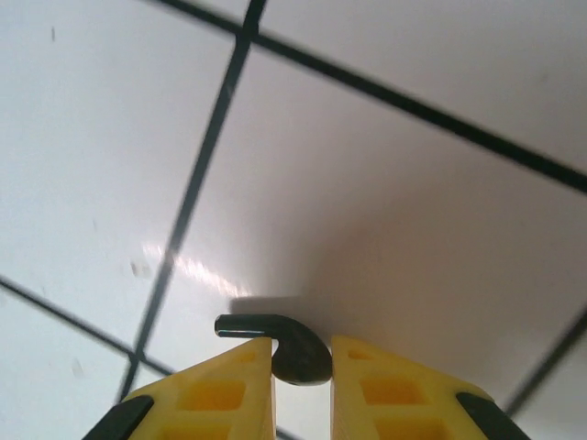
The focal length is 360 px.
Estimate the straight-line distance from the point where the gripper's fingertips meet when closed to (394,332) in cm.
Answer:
2.5

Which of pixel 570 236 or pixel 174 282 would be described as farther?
pixel 174 282

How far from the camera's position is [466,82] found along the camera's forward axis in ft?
0.249

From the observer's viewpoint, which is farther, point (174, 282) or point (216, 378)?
point (174, 282)

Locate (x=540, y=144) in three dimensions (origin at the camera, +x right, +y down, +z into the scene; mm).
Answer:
(52, -17, 76)

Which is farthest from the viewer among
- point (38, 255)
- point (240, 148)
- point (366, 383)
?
point (38, 255)

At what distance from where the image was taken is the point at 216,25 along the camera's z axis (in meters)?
0.084

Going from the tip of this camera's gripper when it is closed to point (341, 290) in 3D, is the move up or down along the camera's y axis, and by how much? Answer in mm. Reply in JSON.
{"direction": "up", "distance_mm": 17}

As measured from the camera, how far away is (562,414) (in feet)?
0.296

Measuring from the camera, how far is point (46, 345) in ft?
0.400

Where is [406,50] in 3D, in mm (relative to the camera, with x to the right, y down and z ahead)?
(24, -37, 77)

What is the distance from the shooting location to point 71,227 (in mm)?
107

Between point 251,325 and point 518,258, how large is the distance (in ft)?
0.223

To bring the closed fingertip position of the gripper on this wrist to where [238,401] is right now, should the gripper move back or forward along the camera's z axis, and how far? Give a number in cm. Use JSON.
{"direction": "back", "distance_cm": 2.4}

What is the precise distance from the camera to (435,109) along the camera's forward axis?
79mm

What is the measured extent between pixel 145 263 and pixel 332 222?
2.20 inches

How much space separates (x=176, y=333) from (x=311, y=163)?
2.58 inches

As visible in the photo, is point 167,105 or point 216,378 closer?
point 216,378

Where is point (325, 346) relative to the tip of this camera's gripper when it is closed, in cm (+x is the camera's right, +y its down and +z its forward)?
(0.7, -0.1, 0.4)

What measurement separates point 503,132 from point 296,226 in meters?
0.051

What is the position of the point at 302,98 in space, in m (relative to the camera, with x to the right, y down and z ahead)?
(0.002, -0.029, 0.084)

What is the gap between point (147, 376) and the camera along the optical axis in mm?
116

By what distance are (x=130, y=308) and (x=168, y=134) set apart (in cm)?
5.5

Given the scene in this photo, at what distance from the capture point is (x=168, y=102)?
0.091 m

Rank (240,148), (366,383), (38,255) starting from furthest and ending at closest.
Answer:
(38,255)
(240,148)
(366,383)

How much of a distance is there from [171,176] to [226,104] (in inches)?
0.96

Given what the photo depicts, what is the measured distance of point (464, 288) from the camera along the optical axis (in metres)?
0.087
